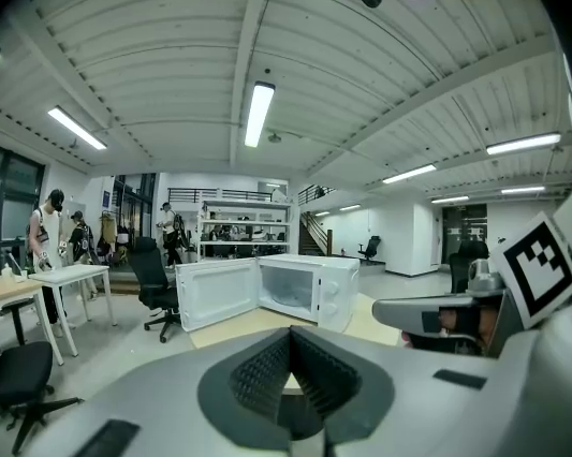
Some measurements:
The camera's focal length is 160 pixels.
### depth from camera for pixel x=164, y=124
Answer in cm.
206.1

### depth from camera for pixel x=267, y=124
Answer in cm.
236.8

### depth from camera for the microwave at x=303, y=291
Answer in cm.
88.8

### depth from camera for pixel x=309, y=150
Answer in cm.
324.1

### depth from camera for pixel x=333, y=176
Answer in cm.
443.3

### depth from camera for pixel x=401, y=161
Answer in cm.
316.4

